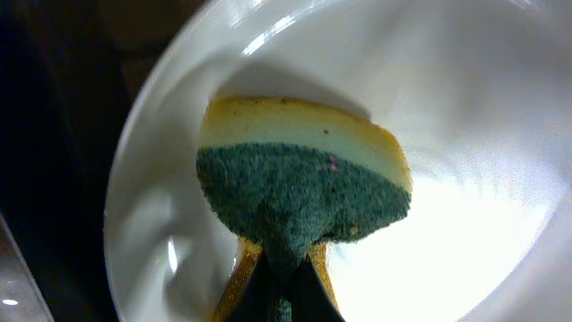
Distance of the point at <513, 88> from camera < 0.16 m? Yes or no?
yes
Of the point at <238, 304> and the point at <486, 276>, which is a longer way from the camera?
the point at <486, 276>
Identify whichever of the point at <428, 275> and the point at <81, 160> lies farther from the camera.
the point at <428, 275>
